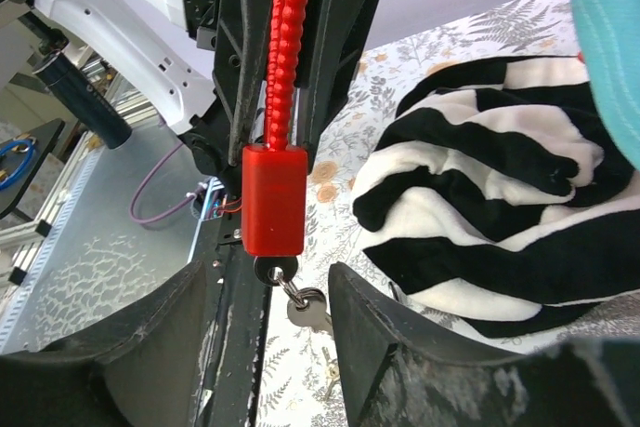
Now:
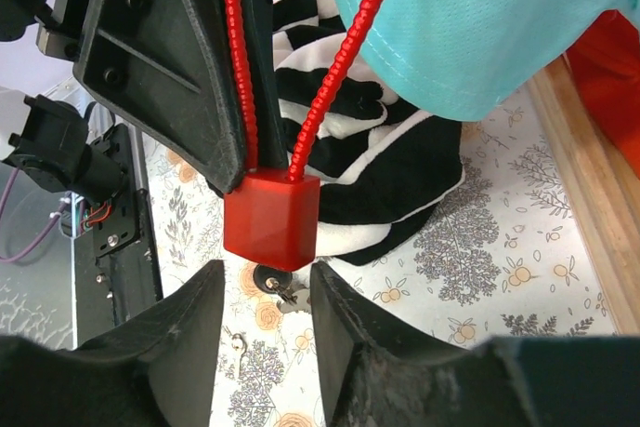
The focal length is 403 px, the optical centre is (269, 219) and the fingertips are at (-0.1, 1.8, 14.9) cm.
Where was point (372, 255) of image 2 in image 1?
[507, 331]
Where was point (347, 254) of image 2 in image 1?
[479, 321]
